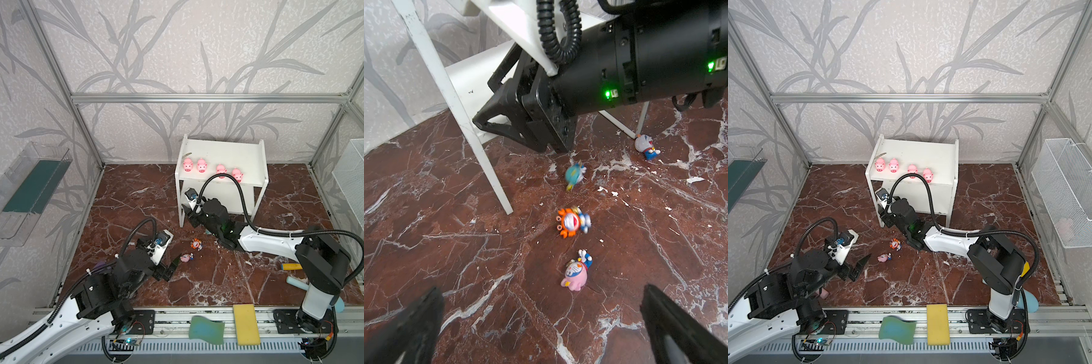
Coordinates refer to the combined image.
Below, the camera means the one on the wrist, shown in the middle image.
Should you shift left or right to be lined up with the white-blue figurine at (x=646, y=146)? Right
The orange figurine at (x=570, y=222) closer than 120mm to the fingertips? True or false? False
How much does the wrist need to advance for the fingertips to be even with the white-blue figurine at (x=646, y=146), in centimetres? 29.2cm
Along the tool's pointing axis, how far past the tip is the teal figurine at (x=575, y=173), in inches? 10.7in
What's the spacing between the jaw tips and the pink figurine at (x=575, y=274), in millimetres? 185mm
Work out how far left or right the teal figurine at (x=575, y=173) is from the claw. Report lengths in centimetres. 6.4cm to the right
